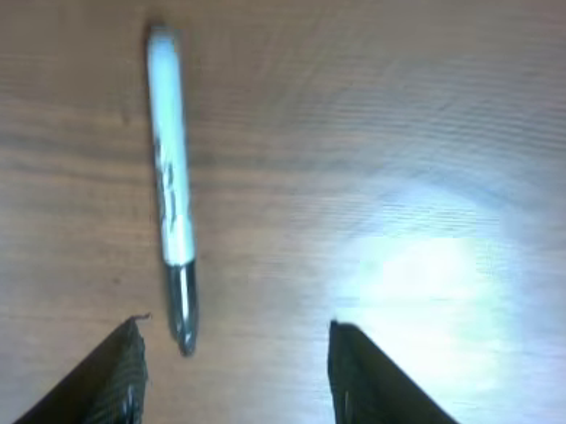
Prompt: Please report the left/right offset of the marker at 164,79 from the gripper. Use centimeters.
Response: 2.7 centimeters to the left.

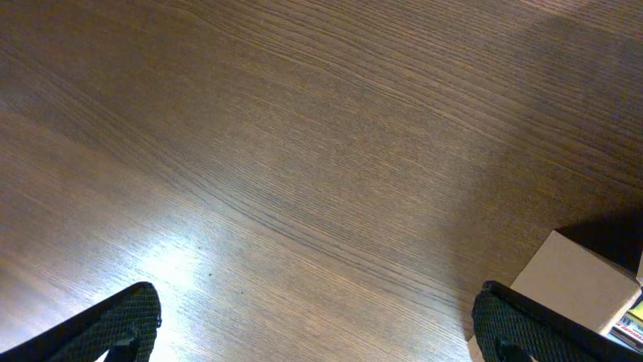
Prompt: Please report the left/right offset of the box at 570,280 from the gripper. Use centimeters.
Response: 17.6 centimeters to the right.

